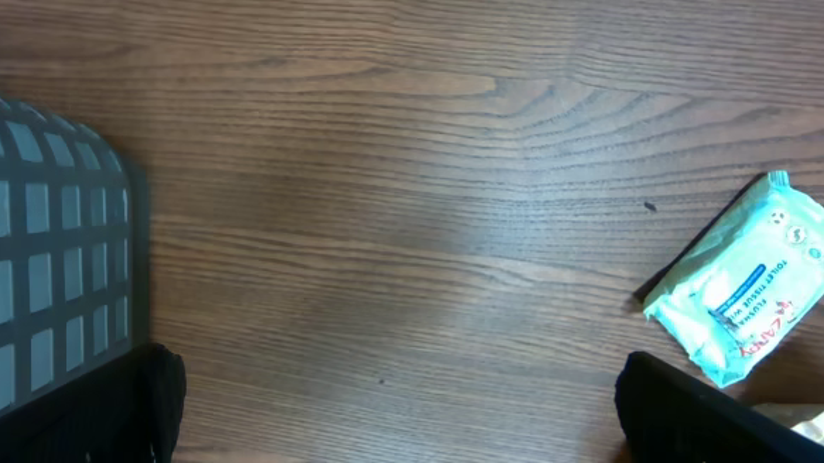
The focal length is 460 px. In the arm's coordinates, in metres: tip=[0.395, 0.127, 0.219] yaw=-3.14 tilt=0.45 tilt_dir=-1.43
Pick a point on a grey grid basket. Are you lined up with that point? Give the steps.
Grey grid basket: at (37, 196)
Where the gripper would land: (415, 256)
Error right in the picture ~ -0.174 m
Error up in the picture ~ 0.037 m
Picture right, in the arm's axes = (cos(yaw), sin(yaw)) = (cos(-3.14), sin(-3.14)) = (-1.000, -0.002)
Picture up, in the arm's axes = (-sin(yaw), cos(yaw)) = (0.002, -1.000)
Move = error right * picture right + error up * picture up = -0.174 * (-1.000, -0.002) + 0.037 * (0.002, -1.000) = (0.174, -0.037) m
Target = tip + move = (0.395, 0.127) + (0.174, -0.037) = (0.569, 0.090) m
Distance to move = sqrt(0.174**2 + (-0.037)**2) = 0.178 m
Lined up (within 0.02 m)? 0.178 >= 0.02, so no
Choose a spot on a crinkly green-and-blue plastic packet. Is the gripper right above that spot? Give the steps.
Crinkly green-and-blue plastic packet: at (741, 287)
Where the gripper would land: (415, 256)
Error right in the picture ~ 0.200 m
Error up in the picture ~ -0.013 m
Picture right, in the arm's axes = (cos(yaw), sin(yaw)) = (cos(-3.14), sin(-3.14)) = (-1.000, -0.002)
Picture up, in the arm's axes = (-sin(yaw), cos(yaw)) = (0.002, -1.000)
Move = error right * picture right + error up * picture up = 0.200 * (-1.000, -0.002) + (-0.013) * (0.002, -1.000) = (-0.200, 0.013) m
Target = tip + move = (0.395, 0.127) + (-0.200, 0.013) = (0.195, 0.140) m
Distance to move = sqrt((-0.200)**2 + 0.013**2) = 0.200 m
Lined up (within 0.02 m)? 0.200 >= 0.02, so no
